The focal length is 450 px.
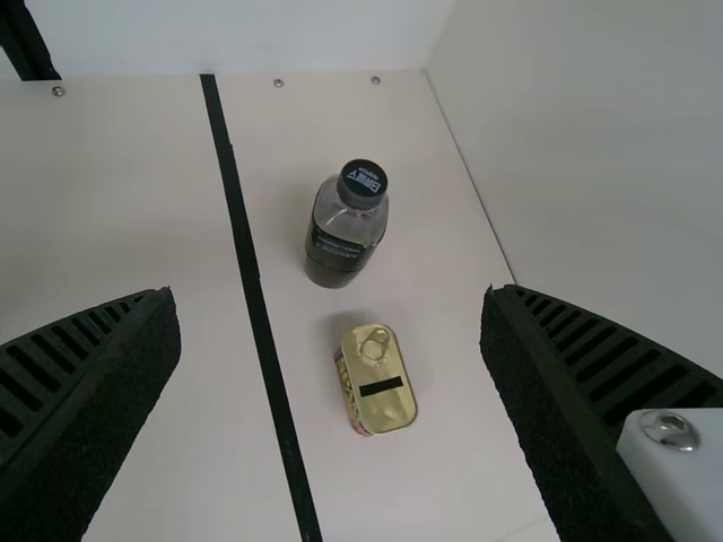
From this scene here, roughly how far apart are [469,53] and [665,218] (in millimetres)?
331

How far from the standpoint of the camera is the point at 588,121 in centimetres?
42.2

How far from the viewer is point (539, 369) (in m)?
0.08

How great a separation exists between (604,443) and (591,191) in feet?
1.39

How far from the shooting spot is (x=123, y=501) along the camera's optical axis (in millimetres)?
365

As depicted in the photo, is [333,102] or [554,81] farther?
[333,102]

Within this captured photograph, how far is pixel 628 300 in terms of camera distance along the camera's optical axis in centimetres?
41.2

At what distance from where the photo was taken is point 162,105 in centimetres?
53.2

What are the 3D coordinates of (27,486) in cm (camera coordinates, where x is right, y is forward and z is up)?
(-4.7, 6.1, -3.0)

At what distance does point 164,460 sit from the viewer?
384 millimetres

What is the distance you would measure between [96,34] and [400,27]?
0.37 metres

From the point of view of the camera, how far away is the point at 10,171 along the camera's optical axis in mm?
456

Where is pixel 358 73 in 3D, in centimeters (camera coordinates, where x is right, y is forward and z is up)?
(-0.5, 63.3, 28.1)

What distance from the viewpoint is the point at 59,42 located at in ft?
1.57

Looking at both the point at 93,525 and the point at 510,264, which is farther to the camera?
the point at 510,264

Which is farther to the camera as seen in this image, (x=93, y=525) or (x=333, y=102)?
(x=333, y=102)

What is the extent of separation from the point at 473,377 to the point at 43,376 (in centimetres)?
45.5

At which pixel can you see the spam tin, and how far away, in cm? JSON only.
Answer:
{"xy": [385, 391], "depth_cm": 41.0}
